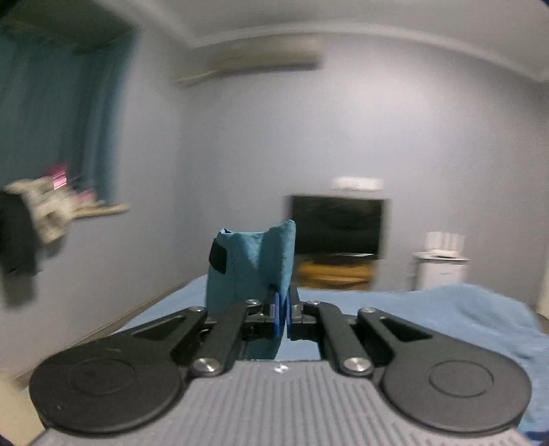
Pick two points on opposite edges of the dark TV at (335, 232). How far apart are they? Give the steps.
Real size ≈ 44.3 cm
Opposite edges: (334, 254), (337, 197)
Size in the image = √((337 - 334)² + (254 - 197)²) = 57 px
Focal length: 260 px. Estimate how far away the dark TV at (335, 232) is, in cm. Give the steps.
Distance = focal length × real size / size in the image = 260 × 44.3 / 57 = 202.1 cm
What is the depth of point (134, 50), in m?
1.479
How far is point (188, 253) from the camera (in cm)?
241.3
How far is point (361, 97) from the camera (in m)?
1.914
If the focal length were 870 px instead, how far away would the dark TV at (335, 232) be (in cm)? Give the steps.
Distance = focal length × real size / size in the image = 870 × 44.3 / 57 = 676.2 cm
